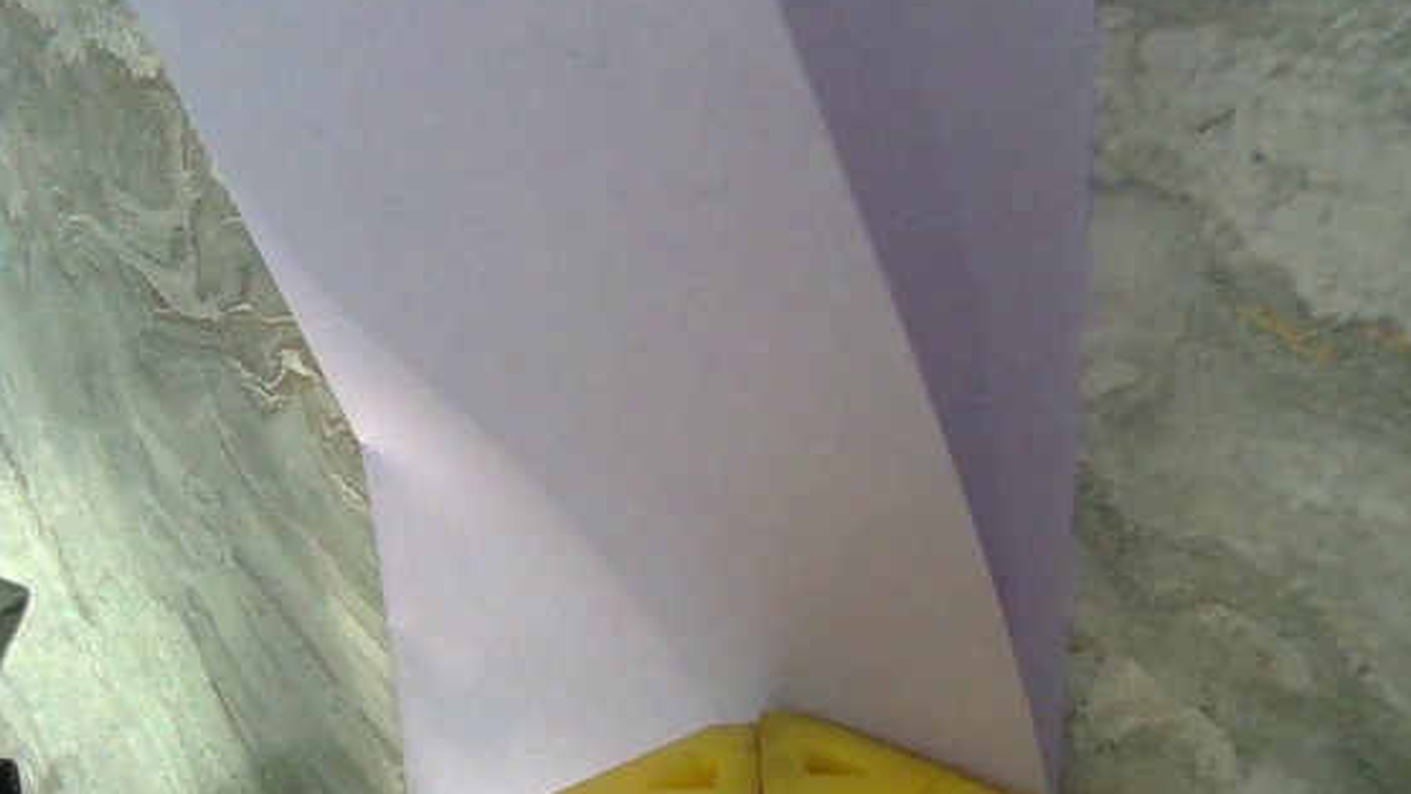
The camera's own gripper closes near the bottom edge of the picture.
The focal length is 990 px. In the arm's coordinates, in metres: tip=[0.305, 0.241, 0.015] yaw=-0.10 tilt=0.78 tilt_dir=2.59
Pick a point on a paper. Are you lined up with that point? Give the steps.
Paper: pixel (470, 31)
Going straight down, the gripper lands at: (781, 758)
Gap right in the picture ~ -0.039 m
Gap up in the picture ~ 0.074 m
Picture right, in the arm's axes = (cos(yaw), sin(yaw)) = (cos(-0.10), sin(-0.10)) = (0.995, -0.100)
Picture up, in the arm's axes = (-sin(yaw), cos(yaw)) = (0.100, 0.995)
Move = gap right * picture right + gap up * picture up = -0.039 * (0.995, -0.100) + 0.074 * (0.100, 0.995) = (-0.031, 0.078) m
New position = tip + move = (0.305, 0.241) + (-0.031, 0.078) = (0.274, 0.319) m
Distance to move = sqrt((-0.031)**2 + 0.078**2) = 0.084 m
Lined up (within 0.02 m)? 0.084 >= 0.02, so no
